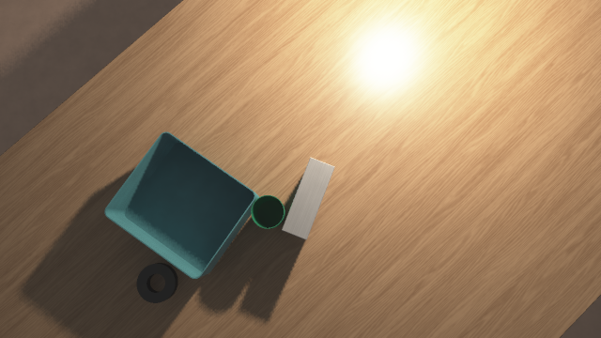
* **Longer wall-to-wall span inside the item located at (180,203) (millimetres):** 187
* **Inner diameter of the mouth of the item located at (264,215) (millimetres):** 52
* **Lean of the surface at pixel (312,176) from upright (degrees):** 90
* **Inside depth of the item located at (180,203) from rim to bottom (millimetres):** 81
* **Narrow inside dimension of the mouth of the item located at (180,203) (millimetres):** 166
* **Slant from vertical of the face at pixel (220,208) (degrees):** 90
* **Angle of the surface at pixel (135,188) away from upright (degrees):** 1
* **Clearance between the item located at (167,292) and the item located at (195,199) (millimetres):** 22
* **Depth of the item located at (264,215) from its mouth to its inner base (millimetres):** 82
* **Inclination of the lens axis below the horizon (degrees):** 82
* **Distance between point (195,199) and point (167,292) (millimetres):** 166
